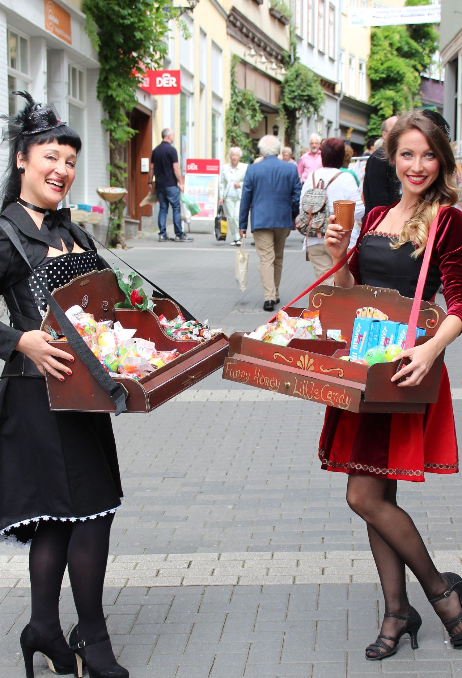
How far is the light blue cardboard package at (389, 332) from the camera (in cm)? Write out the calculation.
Edge pixels: (385, 321), (385, 347)
Real size ~ 8.9 cm
Apparent size = 347 - 321 = 26 px
Focal length ~ 850 px
Depth = focal length * real size / apparent size = 850 * 8.9 / 26 = 291.0 cm
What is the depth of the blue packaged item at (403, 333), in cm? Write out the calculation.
Edge pixels: (397, 329), (425, 335)
Real size ~ 9.4 cm
Apparent size = sqrt((425 - 397)**2 + (335 - 329)**2) = 29 px
Depth = focal length * real size / apparent size = 850 * 9.4 / 29 = 275.5 cm
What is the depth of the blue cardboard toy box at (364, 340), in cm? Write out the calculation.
Edge pixels: (367, 317), (361, 359)
Real size ~ 14.2 cm
Apparent size = sqrt((367 - 361)**2 + (359 - 317)**2) = 42 px
Depth = focal length * real size / apparent size = 850 * 14.2 / 42 = 287.4 cm
